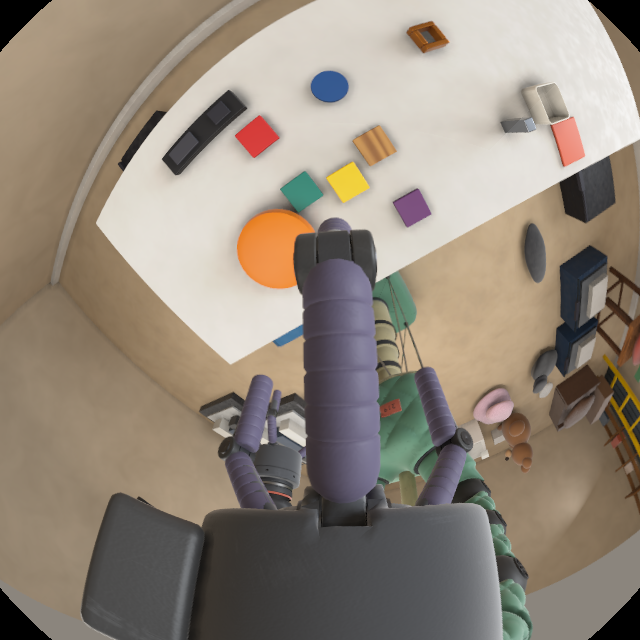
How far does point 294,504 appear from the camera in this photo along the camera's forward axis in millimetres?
2962

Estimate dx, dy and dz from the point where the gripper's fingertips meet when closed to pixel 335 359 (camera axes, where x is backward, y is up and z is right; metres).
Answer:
(0.092, 0.005, -0.009)

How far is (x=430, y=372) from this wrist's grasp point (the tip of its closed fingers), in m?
0.057

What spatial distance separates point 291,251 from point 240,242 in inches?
3.78

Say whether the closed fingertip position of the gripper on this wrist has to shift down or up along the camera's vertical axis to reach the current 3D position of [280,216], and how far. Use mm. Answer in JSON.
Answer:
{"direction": "up", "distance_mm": 187}

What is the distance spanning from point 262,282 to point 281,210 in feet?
0.469

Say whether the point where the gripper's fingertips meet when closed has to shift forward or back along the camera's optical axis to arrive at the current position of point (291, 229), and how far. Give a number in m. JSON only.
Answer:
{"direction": "forward", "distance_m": 0.276}

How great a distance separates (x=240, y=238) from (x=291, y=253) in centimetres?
9.8

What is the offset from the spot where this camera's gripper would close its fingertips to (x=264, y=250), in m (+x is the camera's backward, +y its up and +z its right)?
(-0.300, 0.136, -0.111)

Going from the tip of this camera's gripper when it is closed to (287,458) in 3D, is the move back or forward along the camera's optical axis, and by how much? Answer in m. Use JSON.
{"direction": "forward", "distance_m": 0.203}

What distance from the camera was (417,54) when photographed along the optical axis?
0.752 ft

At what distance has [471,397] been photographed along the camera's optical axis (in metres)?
2.187

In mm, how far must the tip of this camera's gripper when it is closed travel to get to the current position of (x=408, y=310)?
1355

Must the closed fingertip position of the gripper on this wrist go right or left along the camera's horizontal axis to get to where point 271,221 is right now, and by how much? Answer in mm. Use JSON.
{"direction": "left", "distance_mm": 94}

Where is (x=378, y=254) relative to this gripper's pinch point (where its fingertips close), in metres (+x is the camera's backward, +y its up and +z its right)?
(-0.331, 0.137, 0.101)

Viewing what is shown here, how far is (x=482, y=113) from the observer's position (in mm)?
276

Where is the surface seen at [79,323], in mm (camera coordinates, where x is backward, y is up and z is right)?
(-1695, -35, -2400)

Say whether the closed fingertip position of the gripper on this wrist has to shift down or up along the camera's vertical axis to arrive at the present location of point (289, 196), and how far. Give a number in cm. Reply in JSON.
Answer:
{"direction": "up", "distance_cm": 22.5}

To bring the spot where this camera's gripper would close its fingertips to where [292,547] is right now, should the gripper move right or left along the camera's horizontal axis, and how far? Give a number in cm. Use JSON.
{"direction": "left", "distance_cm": 1.6}

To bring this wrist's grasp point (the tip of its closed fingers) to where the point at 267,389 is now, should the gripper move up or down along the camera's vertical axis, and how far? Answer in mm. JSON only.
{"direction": "down", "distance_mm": 29}
